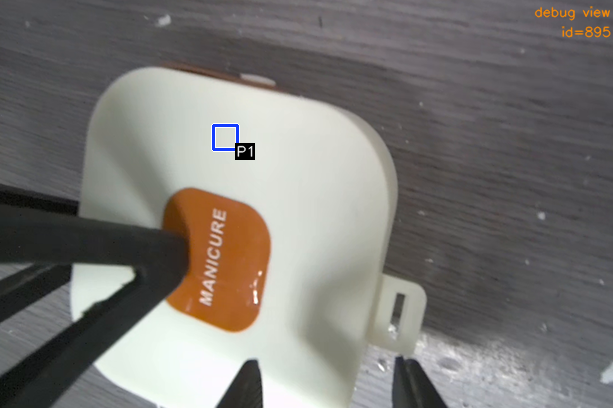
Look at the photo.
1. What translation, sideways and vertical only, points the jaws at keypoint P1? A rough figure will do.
left 4 centimetres; up 4 centimetres
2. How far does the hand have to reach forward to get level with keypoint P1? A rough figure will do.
roughly 4 centimetres
